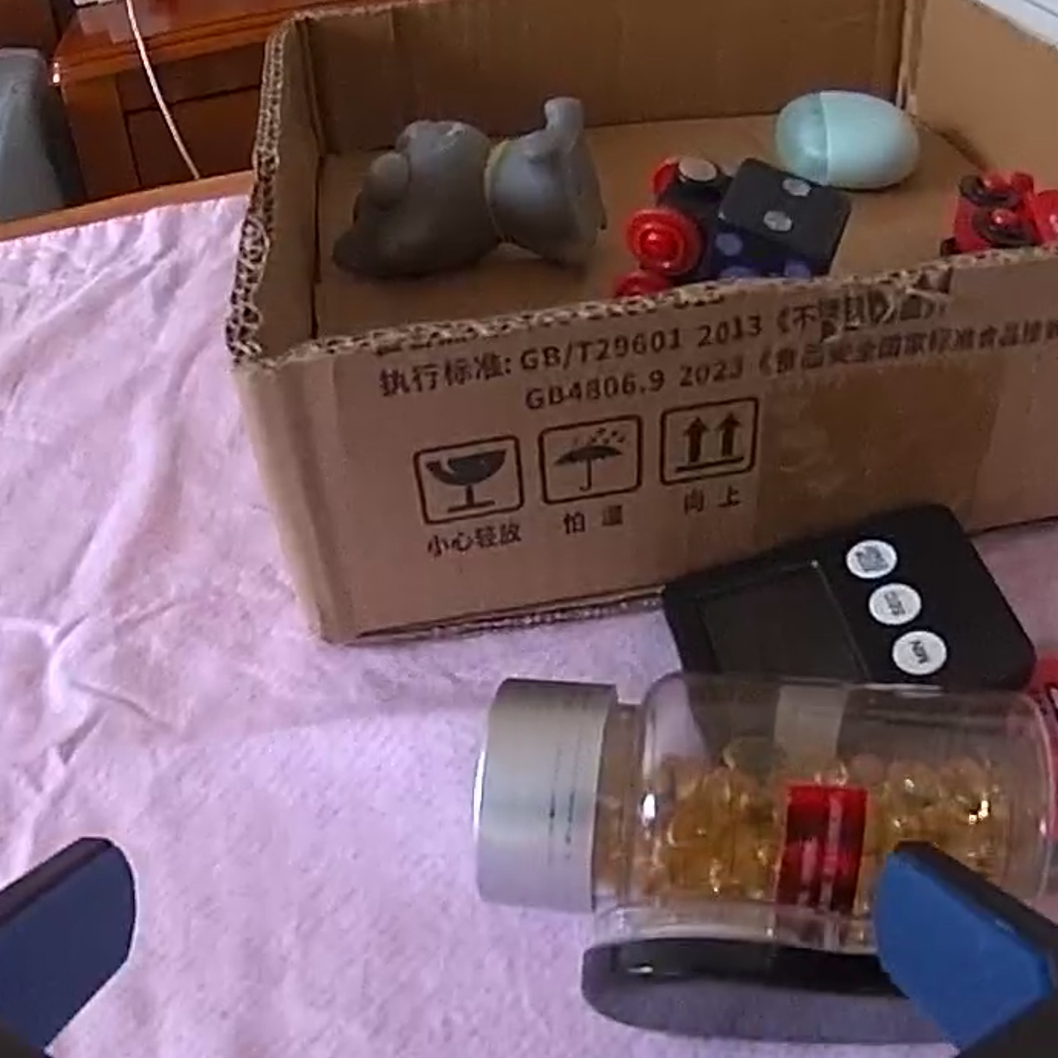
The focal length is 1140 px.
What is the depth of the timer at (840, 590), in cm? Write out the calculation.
True span ≈ 7.2 cm
Edge pixels: (674, 580), (1007, 602)
Span in the image = √((1007 − 674)² + (602 − 580)²) = 334 px
Distance = focal length × true span ÷ span in the image = 1140 × 7.2 ÷ 334 = 24.6 cm
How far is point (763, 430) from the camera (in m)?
0.223
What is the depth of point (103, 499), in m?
0.295
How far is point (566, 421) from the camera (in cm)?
21.4
